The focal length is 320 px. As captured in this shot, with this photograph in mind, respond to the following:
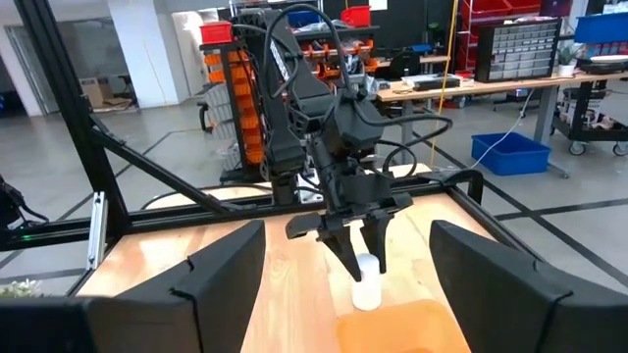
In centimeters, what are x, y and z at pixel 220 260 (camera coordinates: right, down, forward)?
(-2.3, 2.0, 7.4)

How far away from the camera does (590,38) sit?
2557 mm

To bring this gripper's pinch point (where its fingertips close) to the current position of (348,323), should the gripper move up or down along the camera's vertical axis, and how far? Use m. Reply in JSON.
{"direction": "down", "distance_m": 0.157}

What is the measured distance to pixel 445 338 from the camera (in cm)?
38.1

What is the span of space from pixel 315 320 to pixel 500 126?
4.141m

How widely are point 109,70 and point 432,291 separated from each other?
6433 millimetres

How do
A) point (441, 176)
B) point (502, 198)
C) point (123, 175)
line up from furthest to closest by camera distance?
1. point (123, 175)
2. point (502, 198)
3. point (441, 176)

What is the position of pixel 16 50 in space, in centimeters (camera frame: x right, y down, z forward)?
(-460.4, -194.2, 483.1)

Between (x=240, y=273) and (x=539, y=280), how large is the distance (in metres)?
0.067

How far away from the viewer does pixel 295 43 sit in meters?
0.506

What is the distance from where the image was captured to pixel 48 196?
2.849 m

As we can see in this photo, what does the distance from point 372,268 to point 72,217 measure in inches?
112.54

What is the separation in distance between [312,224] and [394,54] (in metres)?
4.089

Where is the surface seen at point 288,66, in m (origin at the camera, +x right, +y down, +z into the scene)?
(-0.042, -0.170, 0.486)

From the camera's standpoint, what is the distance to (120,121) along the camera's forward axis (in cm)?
525.3

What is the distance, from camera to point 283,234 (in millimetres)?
629

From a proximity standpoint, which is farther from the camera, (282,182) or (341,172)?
(282,182)

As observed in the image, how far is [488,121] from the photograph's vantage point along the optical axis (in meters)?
4.038

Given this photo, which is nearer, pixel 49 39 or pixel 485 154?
pixel 49 39

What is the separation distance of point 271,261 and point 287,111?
265mm

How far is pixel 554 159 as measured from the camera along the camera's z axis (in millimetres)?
2856

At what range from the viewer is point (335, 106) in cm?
39.2

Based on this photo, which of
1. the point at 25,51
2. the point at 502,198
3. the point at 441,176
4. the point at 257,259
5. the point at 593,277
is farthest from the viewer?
the point at 25,51

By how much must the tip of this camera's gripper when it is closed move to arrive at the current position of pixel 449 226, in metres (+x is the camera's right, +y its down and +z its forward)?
(0.031, -0.003, -0.012)

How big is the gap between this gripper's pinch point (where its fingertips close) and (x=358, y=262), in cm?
33.7

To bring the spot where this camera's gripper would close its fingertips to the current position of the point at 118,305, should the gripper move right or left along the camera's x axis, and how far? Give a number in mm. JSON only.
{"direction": "left", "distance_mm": 36}
